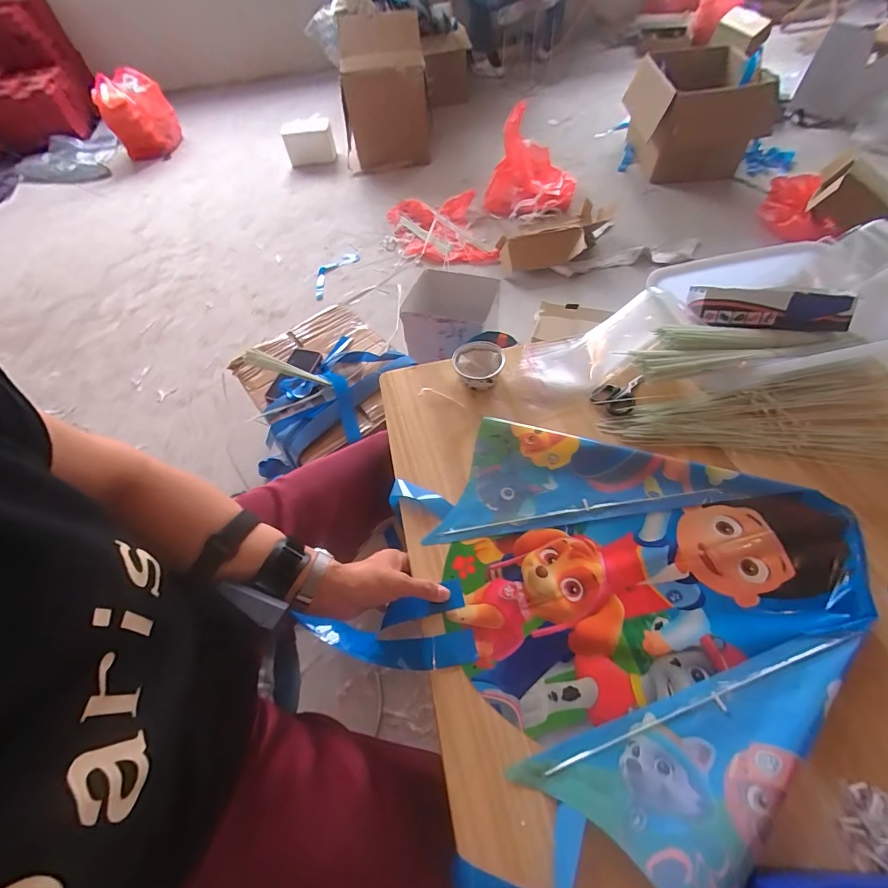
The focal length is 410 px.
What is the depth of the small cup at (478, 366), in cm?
67.4
